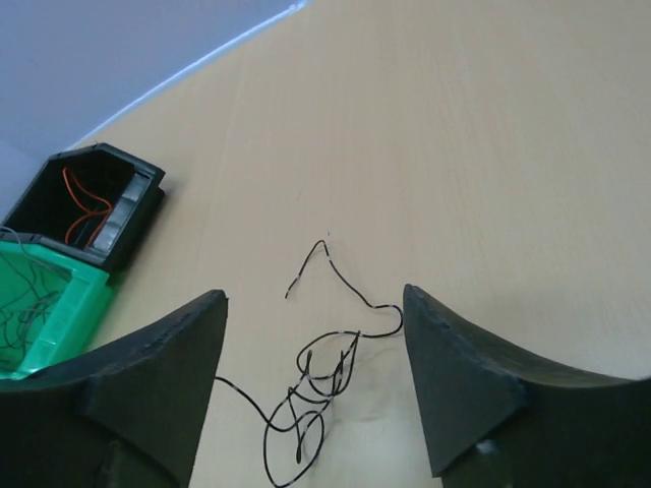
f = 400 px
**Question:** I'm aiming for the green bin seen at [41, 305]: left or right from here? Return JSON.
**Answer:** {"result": "left"}

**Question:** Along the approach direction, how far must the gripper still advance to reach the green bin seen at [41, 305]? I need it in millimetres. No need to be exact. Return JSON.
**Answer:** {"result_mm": 157}

